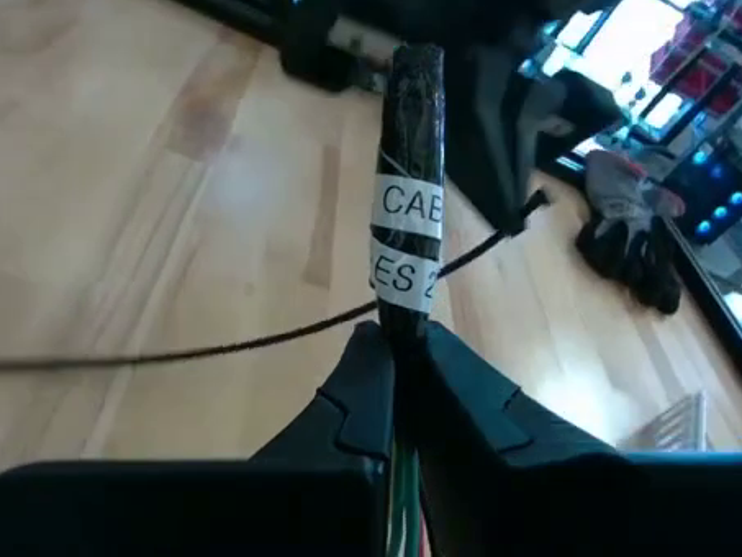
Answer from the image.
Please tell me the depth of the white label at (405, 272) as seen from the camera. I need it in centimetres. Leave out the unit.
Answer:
9.2
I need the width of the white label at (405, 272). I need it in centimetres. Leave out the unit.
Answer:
1.2
